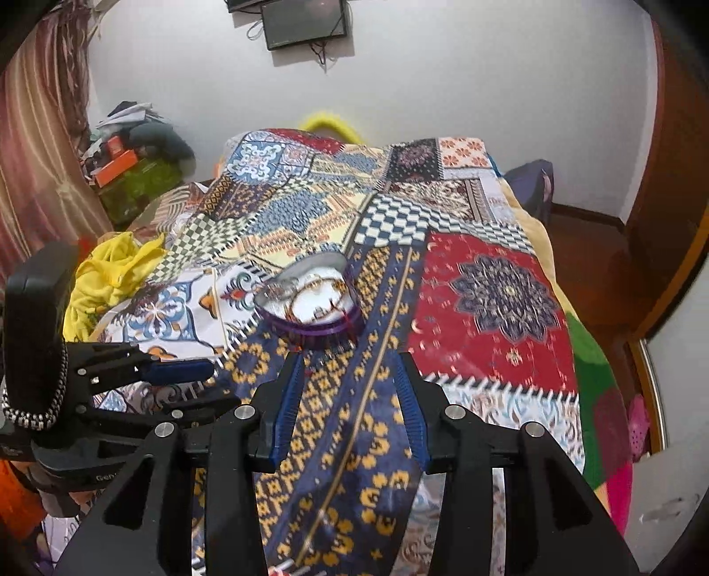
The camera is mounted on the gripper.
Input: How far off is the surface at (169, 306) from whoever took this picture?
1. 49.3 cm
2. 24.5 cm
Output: 2. 24.5 cm
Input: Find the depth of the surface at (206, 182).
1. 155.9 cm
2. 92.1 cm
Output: 2. 92.1 cm
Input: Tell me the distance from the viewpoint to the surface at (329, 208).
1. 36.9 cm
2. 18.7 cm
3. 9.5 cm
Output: 1. 36.9 cm
